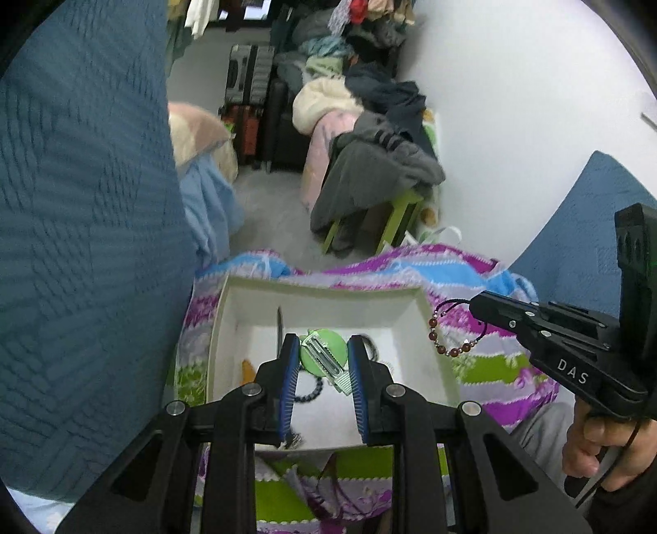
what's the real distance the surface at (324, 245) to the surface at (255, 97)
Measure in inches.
40.0 inches
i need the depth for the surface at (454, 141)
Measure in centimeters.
82.9 centimeters
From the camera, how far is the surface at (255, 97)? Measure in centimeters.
119.4 centimeters
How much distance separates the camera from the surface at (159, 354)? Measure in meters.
0.224 meters
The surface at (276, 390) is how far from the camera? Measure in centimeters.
7.8 centimeters
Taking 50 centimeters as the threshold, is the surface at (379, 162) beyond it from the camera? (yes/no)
yes
